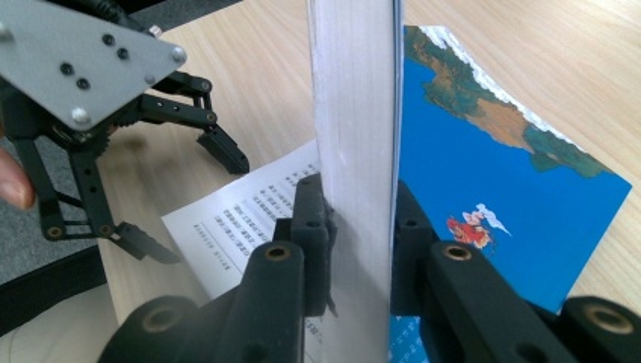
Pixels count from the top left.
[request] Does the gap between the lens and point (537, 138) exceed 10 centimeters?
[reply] Yes
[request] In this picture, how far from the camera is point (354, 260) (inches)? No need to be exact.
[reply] Roughly 3 inches.
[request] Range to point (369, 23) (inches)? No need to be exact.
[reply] Roughly 3 inches.
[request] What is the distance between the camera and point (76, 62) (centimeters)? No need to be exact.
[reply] 13 centimeters.
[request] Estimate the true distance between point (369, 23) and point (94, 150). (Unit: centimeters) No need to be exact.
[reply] Approximately 18 centimeters.
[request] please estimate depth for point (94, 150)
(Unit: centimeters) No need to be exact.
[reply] About 18 centimeters from the camera.
